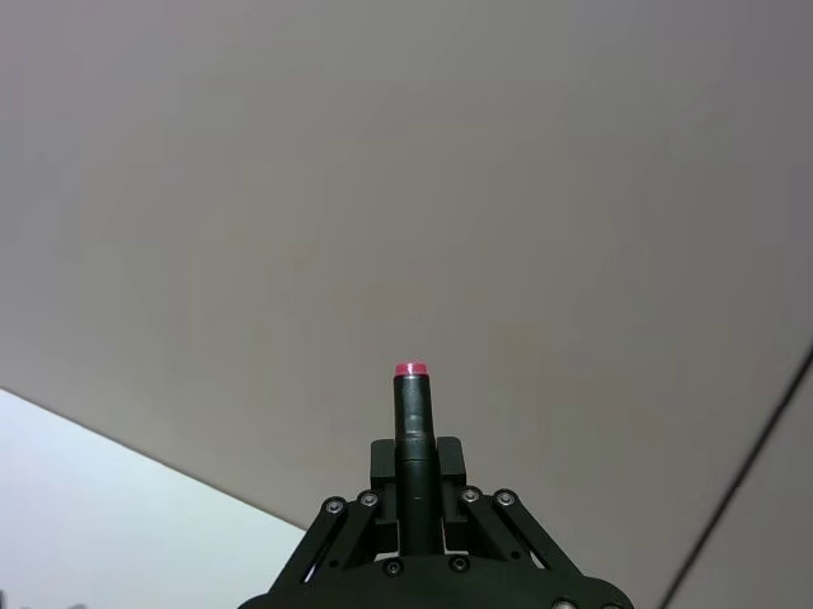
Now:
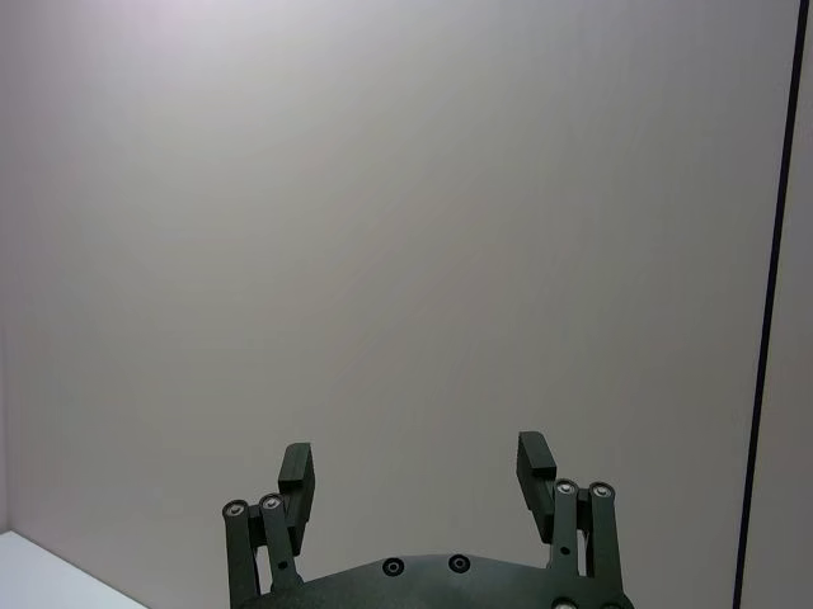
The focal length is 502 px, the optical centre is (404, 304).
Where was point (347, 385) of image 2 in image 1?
[236, 47]
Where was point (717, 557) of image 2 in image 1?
[800, 325]
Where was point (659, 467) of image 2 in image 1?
[761, 186]
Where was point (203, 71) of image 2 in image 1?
out of view
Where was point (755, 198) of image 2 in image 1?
out of view
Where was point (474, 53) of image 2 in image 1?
out of view
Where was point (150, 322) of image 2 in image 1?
out of view
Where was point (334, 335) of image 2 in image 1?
out of view
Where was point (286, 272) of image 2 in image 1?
out of view
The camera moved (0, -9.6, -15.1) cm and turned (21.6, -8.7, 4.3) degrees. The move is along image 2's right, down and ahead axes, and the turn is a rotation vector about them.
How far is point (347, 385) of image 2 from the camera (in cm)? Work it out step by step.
Match in image 1: (236, 47)
Lens distortion: small
With the camera's turn undone = (236, 47) rotated by (-21.6, 8.7, -4.3) degrees = (321, 269)
Shift in y = 269 - 385 = -116 px
Pixels from centre = 269 - 304 = -35 px
Depth = (focal length · move down - pixels from centre · move ahead) / shift = (502 · (-9.6) - (-35) · (-15.1)) / (-116) = (-4819.2 - 528.5) / (-116) = -5347.7 / (-116) = 46.1 cm
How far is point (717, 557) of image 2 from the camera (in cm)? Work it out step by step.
Match in image 1: (800, 325)
Lens distortion: small
With the camera's turn undone = (800, 325) rotated by (-21.6, 8.7, -4.3) degrees = (996, 505)
Shift in x = 996 - 717 = 279 px
Pixels from centre = 996 - 404 = 592 px
Depth = (focal length · move right - pixels from centre · move ahead) / shift = (502 · 0 - 592 · (-15.1)) / 279 = (0 - (-8939.2)) / 279 = 8939.2 / 279 = 32.0 cm
